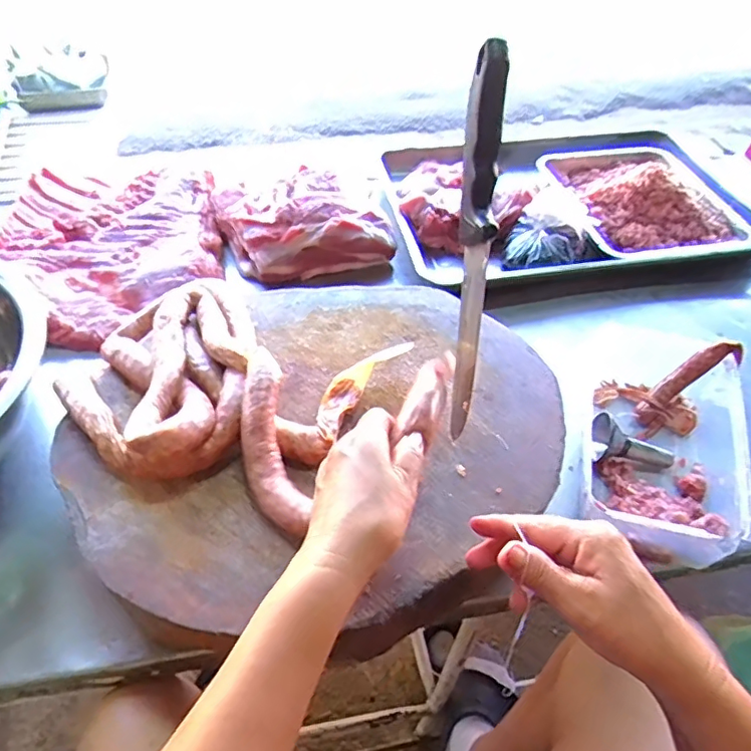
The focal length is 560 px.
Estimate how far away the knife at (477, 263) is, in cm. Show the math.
Edges: (489, 37), (464, 427)
True size across the view ≈ 31.3 cm
Apparent size = sqrt((489 - 464)^2 + (427 - 37)^2) = 391 px
Depth = focal length * true size / apparent size = 560 * 31.3 / 391 = 44.8 cm
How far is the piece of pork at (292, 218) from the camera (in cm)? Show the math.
Edges: (226, 240), (380, 208)
True size across the view ≈ 23.9 cm
Apparent size = sqrt((380 - 226)^2 + (240 - 208)^2) = 157 px
Depth = focal length * true size / apparent size = 560 * 23.9 / 157 = 85.2 cm
